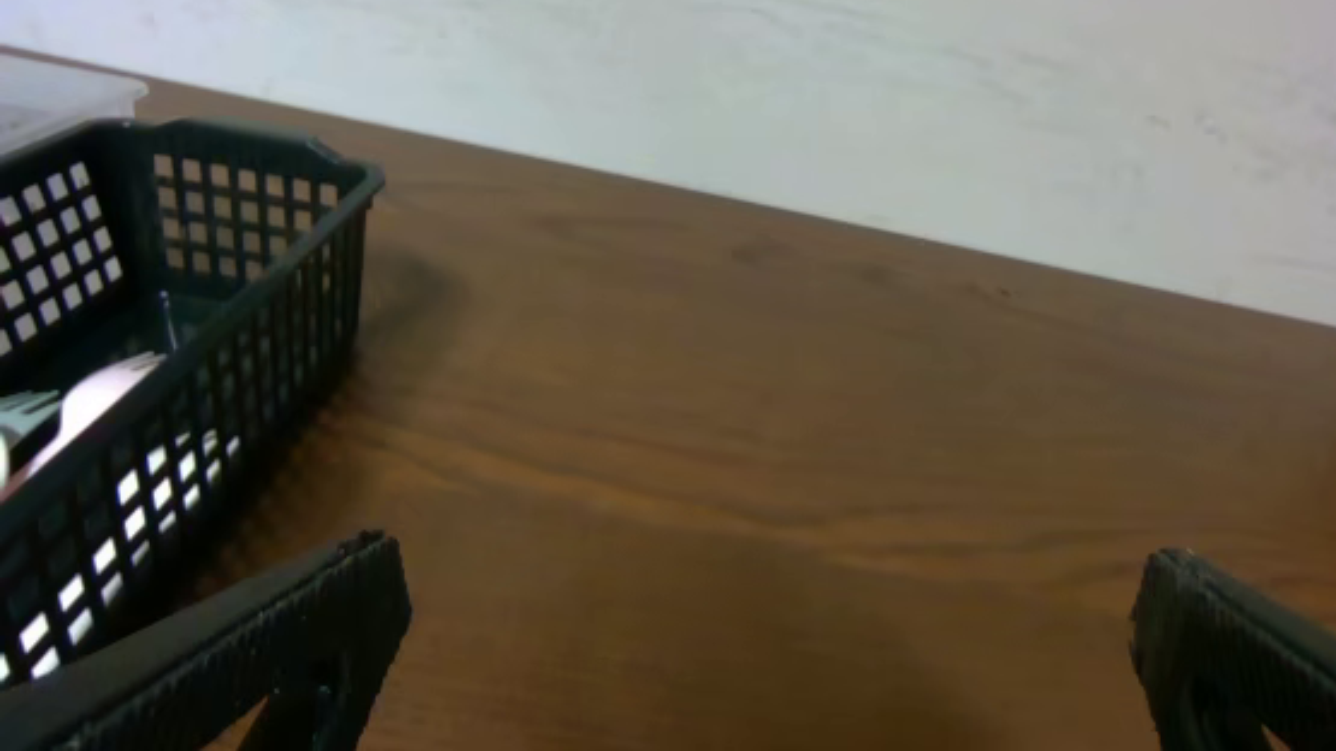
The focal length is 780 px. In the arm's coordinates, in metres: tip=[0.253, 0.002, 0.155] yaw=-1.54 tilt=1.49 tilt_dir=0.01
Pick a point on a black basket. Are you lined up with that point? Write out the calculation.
Black basket: pixel (179, 222)
Where the gripper would land if lowered straight down: below the image
Gap right in the image ≈ -0.271 m
Gap up in the image ≈ 0.282 m
Image right, in the arm's axes = (cos(yaw), sin(yaw)) = (cos(-1.54), sin(-1.54)) = (0.031, -1.000)
Image up, in the arm's axes = (-sin(yaw), cos(yaw)) = (1.000, 0.031)
Move = gap right * image right + gap up * image up = -0.271 * (0.031, -1.000) + 0.282 * (1.000, 0.031) = (0.274, 0.280) m
Target = tip + move = (0.253, 0.002) + (0.274, 0.280) = (0.527, 0.282) m
Distance to move = sqrt(0.274^2 + 0.280^2) = 0.392 m
Lined up (within 0.02 m)? 0.392 >= 0.02, so no
